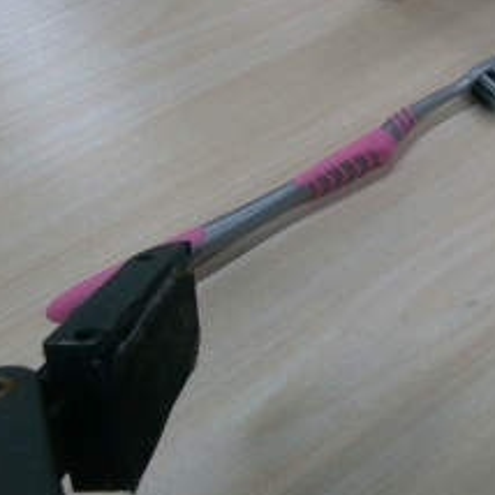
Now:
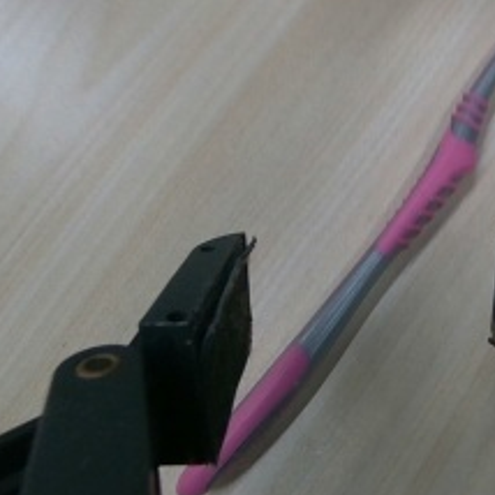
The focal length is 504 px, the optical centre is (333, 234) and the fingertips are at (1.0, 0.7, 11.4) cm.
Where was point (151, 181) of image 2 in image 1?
[146, 111]
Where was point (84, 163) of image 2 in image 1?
[101, 87]
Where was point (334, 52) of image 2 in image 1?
[322, 70]
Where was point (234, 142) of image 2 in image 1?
[222, 103]
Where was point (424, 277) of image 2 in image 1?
[322, 224]
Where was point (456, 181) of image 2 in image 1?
[373, 160]
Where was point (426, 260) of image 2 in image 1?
[329, 213]
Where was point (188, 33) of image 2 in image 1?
[224, 32]
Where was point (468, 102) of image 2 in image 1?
[402, 114]
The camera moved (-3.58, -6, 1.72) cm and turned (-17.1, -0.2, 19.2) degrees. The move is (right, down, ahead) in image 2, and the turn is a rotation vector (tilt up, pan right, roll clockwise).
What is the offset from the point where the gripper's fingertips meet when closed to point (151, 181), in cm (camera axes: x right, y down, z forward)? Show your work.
Same point in image 1: (146, 111)
Lens distortion: small
Without the rotation = (146, 111) rotated by (17.1, 0.2, -19.2) degrees = (68, 17)
Disparity in y = 17 - 181 = -164 px
Pixels from centre = 17 - 234 = -217 px
Depth = (focal length × move down - pixels from centre × move ahead) / disparity = (504 × (-6) - (-217) × 1.72) / (-164) = (-3024 - (-373.24)) / (-164) = -2650.76 / (-164) = 16.2 cm
Right of the camera = (x - centre x) × depth / focal length = (151 - 333) × 16.2 / 504 = -5.9 cm
Down from the camera = (y - centre y) × depth / focal length = (181 - 234) × 16.2 / 504 = -1.7 cm
From the fingertips = (right, down, depth) - fingertips = (-5.9, -1.7, 16.2) - (1.0, 0.7, 11.4) = (-6.9, -2.4, 4.8) cm
Between the fingers? no
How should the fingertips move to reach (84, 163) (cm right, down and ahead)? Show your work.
Same point in image 1: (101, 87)
Lens distortion: small
Without the rotation = (101, 87) rotated by (17.1, 0.2, -19.2) degrees = (10, 7)
Disparity in y = 7 - 163 = -156 px
Pixels from centre = 7 - 234 = -227 px
Depth = (focal length × move down - pixels from centre × move ahead) / disparity = (504 × (-6) - (-227) × 1.72) / (-156) = (-3024 - (-390.44)) / (-156) = -2633.56 / (-156) = 16.9 cm
Right of the camera = (x - centre x) × depth / focal length = (84 - 333) × 16.9 / 504 = -8.3 cm
Down from the camera = (y - centre y) × depth / focal length = (163 - 234) × 16.9 / 504 = -2.4 cm
From the fingertips = (right, down, depth) - fingertips = (-8.3, -2.4, 16.9) - (1.0, 0.7, 11.4) = (-9.3, -3.1, 5.5) cm
Between the fingers? no
